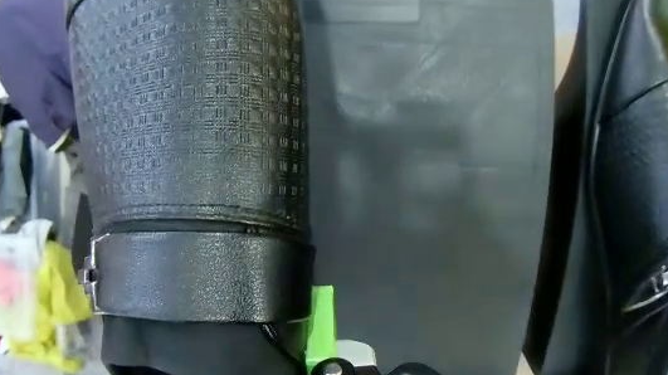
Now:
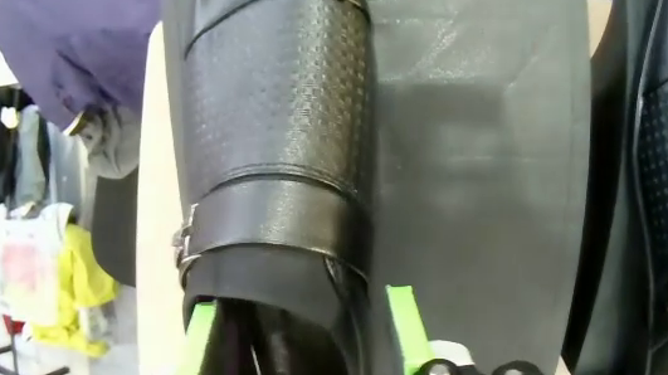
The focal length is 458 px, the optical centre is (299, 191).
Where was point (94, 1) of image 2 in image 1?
hidden
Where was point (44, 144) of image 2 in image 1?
[27, 159]
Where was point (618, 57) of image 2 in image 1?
[578, 88]
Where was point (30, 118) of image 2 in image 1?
[14, 134]
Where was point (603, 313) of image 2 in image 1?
[564, 321]
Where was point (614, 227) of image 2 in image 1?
[573, 241]
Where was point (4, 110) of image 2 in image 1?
out of view
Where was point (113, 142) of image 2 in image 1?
hidden
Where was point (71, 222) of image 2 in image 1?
[50, 238]
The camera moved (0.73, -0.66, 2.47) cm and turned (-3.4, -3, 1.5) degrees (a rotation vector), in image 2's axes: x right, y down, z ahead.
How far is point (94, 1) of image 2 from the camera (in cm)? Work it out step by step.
Same point in image 1: hidden, so can't triangulate
Estimated depth ≈ 59.2 cm
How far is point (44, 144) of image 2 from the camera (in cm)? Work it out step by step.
Same point in image 1: (27, 159)
Lens distortion: too large to triangulate
Estimated depth ≈ 134.0 cm
